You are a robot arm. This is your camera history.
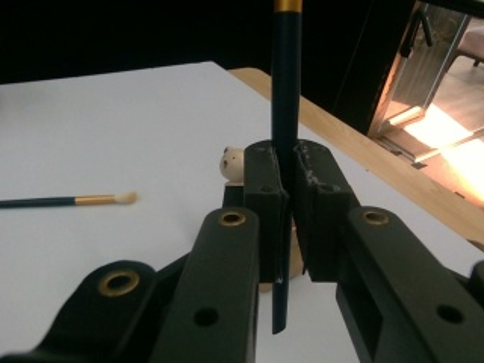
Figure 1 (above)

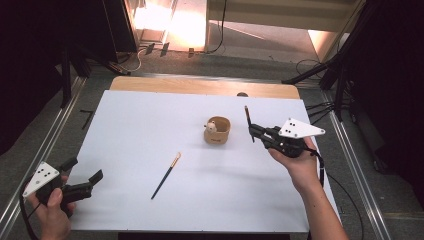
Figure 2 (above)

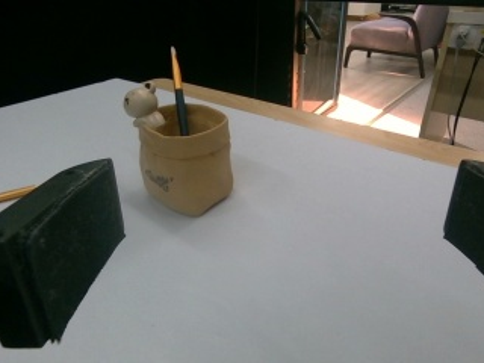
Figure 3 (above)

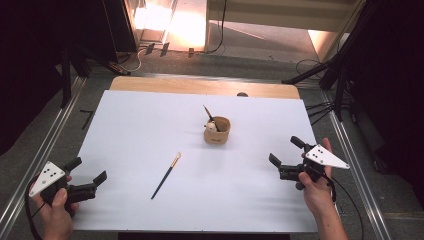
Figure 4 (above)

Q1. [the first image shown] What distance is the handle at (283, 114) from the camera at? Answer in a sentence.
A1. The estimated depth of the handle at (283, 114) from the camera is 10.1 cm.

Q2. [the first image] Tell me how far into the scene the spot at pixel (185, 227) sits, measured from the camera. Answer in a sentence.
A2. The scene depth at the spot at pixel (185, 227) is 31.2 cm.

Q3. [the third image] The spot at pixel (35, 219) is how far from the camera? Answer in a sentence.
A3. The spot at pixel (35, 219) appears at a camera distance of 6.4 cm.

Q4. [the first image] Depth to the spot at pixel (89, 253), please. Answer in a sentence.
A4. Judging by eye, the spot at pixel (89, 253) is 28.2 cm from the camera.

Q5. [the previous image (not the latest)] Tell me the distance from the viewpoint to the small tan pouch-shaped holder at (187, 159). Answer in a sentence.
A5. Judging by eye, the small tan pouch-shaped holder at (187, 159) is 25.8 cm from the camera.

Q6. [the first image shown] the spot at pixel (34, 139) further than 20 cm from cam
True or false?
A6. true

